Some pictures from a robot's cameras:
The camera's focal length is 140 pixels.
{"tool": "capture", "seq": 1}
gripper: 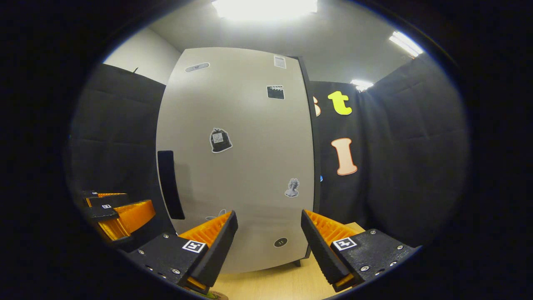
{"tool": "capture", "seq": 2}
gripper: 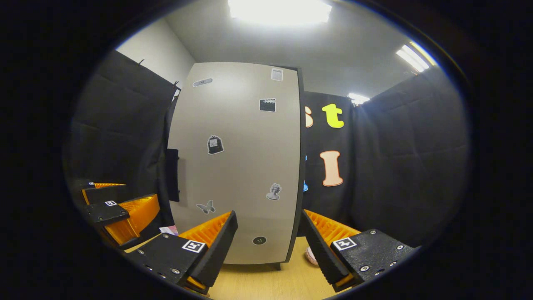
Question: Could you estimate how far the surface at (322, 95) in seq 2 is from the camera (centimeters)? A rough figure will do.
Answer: About 108 centimeters

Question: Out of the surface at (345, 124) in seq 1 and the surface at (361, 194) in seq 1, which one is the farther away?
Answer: The surface at (345, 124) in seq 1

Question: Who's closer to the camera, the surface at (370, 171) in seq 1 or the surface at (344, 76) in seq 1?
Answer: The surface at (370, 171) in seq 1

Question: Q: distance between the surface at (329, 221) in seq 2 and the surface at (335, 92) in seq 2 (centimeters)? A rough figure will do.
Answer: About 144 centimeters

